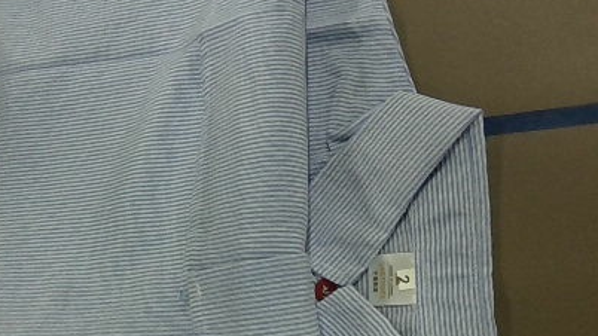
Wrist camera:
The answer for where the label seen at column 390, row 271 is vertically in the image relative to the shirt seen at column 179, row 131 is down.
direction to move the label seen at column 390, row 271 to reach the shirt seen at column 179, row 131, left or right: left
